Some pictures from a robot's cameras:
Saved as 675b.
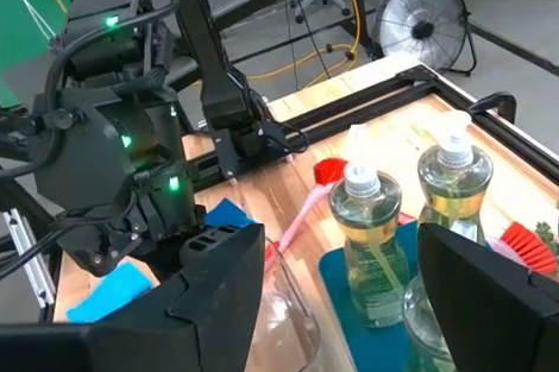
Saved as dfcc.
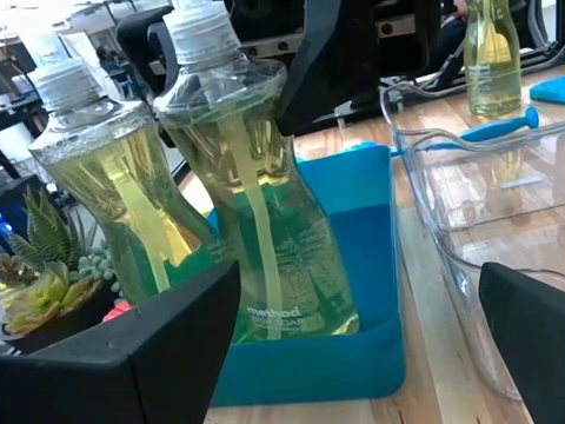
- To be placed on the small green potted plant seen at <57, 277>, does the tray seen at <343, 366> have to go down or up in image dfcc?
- Up
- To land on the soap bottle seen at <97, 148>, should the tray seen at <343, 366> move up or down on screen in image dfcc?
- Up
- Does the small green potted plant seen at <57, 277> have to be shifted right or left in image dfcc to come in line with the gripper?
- Right
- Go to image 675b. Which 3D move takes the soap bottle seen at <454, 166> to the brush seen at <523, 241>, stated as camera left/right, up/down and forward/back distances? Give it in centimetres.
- Right: 12.6 centimeters, down: 8.5 centimeters and forward: 12.0 centimeters
